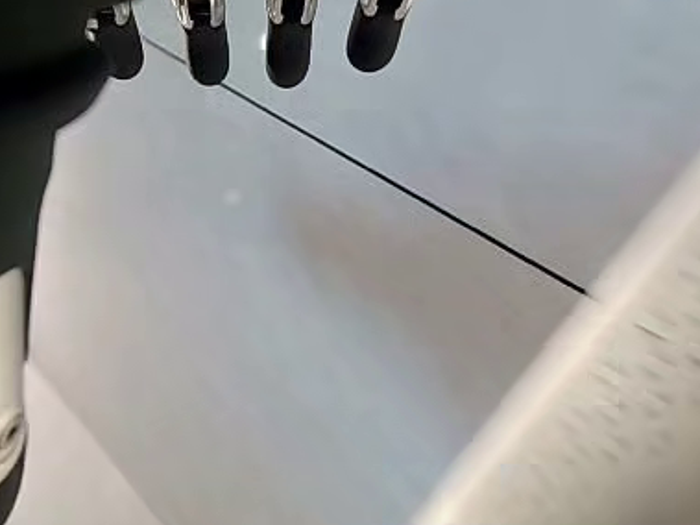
Question: For this image, determine the depth of point (460, 141).
a) 7.8 inches b) 13.7 inches c) 24.0 inches
Answer: c) 24.0 inches

Question: For this image, determine the depth of point (34, 193).
a) 4.4 inches b) 0.5 inches c) 1.0 inches d) 2.1 inches
Answer: d) 2.1 inches

Question: For this image, determine the depth of point (120, 65).
a) 4.2 inches b) 6.1 inches c) 8.8 inches
Answer: c) 8.8 inches

Question: For this image, determine the depth of point (12, 41).
a) 1.7 inches b) 2.7 inches c) 4.6 inches
Answer: a) 1.7 inches

Question: For this image, determine the depth of point (305, 176).
a) 28.2 inches b) 53.3 inches
Answer: a) 28.2 inches

Question: For this image, determine the depth of point (675, 69).
a) 7.3 inches b) 32.9 inches c) 19.9 inches d) 12.1 inches
Answer: c) 19.9 inches

